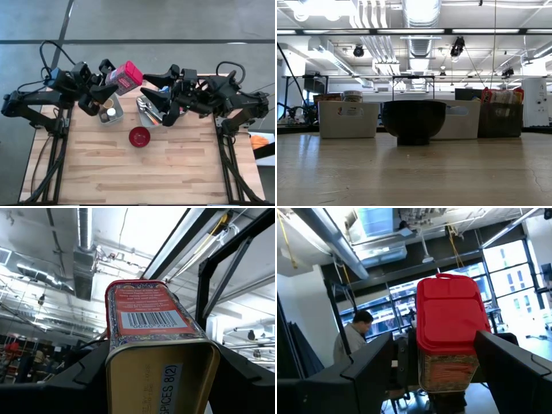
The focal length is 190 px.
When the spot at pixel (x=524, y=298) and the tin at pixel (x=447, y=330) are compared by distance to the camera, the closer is the tin at pixel (x=447, y=330).
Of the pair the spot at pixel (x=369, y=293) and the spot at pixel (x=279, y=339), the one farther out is the spot at pixel (x=369, y=293).
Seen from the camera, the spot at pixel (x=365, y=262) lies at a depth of 4240 mm.
